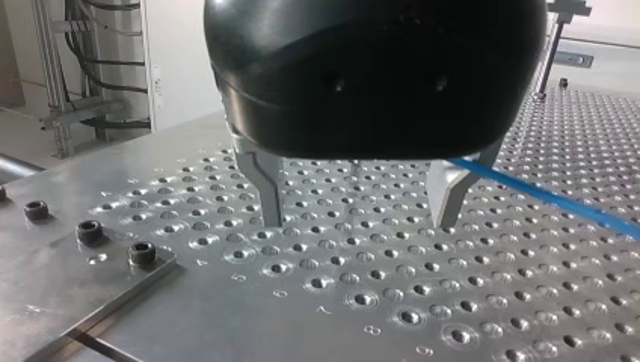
Would you say the point at <242, 227> is behind the point at <132, 79>, depth-wise, from the camera's view? No
How much distance separates the camera from the point at <498, 278>? Answer in a sentence. It's 0.215 m away.
Which lies at the greater depth: the point at <278, 288> or the point at <289, 180>? Answer in a sentence. That would be the point at <289, 180>.
